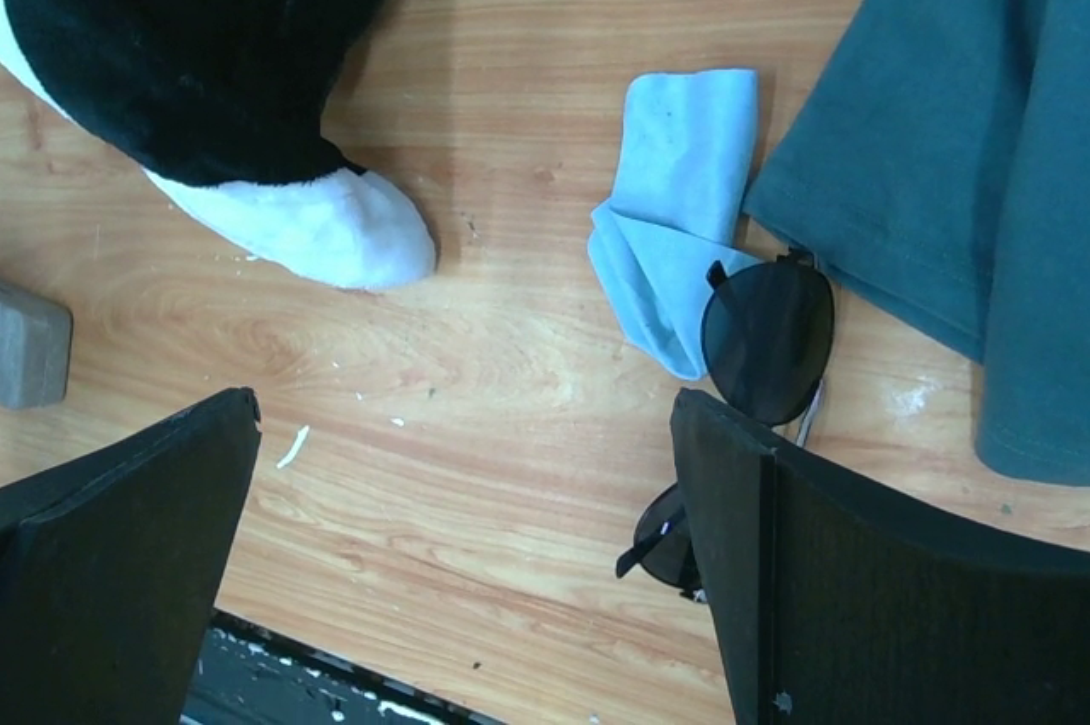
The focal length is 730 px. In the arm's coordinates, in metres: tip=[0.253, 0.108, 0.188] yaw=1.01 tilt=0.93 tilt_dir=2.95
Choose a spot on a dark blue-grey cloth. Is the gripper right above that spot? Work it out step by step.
Dark blue-grey cloth: at (981, 206)
Going straight down, the gripper lands at: (656, 353)
Offset right in the image ~ 0.112 m
Offset up in the image ~ 0.054 m
Image right, in the arm's axes = (cos(yaw), sin(yaw)) = (cos(1.01), sin(1.01)) = (0.532, 0.847)
Image up, in the arm's axes = (-sin(yaw), cos(yaw)) = (-0.847, 0.532)
Move = offset right * image right + offset up * image up = 0.112 * (0.532, 0.847) + 0.054 * (-0.847, 0.532) = (0.014, 0.124) m
New position = tip + move = (0.253, 0.108) + (0.014, 0.124) = (0.267, 0.232) m
Distance to move = sqrt(0.014**2 + 0.124**2) = 0.125 m
Lined up (within 0.02 m)? 0.125 >= 0.02, so no
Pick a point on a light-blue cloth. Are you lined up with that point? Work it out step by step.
Light-blue cloth: at (665, 222)
Going straight down, the gripper lands at: (656, 353)
Offset right in the image ~ 0.004 m
Offset up in the image ~ 0.052 m
Image right, in the arm's axes = (cos(yaw), sin(yaw)) = (cos(1.01), sin(1.01)) = (0.532, 0.847)
Image up, in the arm's axes = (-sin(yaw), cos(yaw)) = (-0.847, 0.532)
Move = offset right * image right + offset up * image up = 0.004 * (0.532, 0.847) + 0.052 * (-0.847, 0.532) = (-0.042, 0.031) m
New position = tip + move = (0.253, 0.108) + (-0.042, 0.031) = (0.211, 0.139) m
Distance to move = sqrt((-0.042)**2 + 0.031**2) = 0.052 m
Lined up (within 0.02 m)? 0.052 >= 0.02, so no
